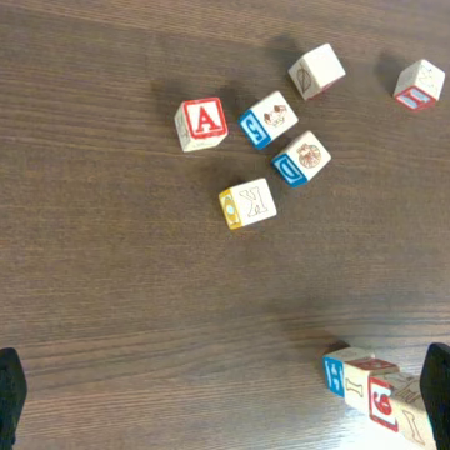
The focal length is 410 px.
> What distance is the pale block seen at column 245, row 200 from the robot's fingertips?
21.9 centimetres
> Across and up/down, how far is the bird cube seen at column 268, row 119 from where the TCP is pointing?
right: 3.3 centimetres, up: 0.6 centimetres
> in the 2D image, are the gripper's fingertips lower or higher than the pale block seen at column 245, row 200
lower
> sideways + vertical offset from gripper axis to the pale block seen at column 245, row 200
right: 1.5 centimetres, down: 4.6 centimetres
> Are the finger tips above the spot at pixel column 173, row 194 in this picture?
no
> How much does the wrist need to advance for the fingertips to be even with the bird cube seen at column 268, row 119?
25.6 centimetres
